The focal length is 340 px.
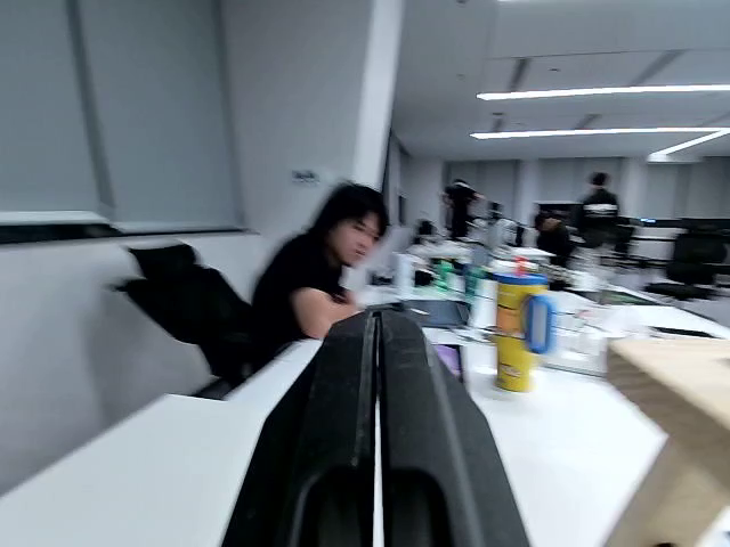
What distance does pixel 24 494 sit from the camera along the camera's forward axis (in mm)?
371

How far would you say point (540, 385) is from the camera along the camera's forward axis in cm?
64.3

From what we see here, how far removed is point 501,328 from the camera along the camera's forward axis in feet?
1.999

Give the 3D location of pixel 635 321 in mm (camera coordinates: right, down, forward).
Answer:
(809, 74, 1066)

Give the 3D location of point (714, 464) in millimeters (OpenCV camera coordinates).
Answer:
(139, 68, 138)

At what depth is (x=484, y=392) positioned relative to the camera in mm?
616

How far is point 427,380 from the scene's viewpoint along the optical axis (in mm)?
67

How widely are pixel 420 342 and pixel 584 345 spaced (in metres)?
0.762

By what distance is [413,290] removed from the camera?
1.388m

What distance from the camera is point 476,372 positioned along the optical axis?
0.699m

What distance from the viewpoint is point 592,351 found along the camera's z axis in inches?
27.31

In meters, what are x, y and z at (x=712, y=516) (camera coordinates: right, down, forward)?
(0.193, 0.125, 0.190)

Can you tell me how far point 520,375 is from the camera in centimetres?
60.9
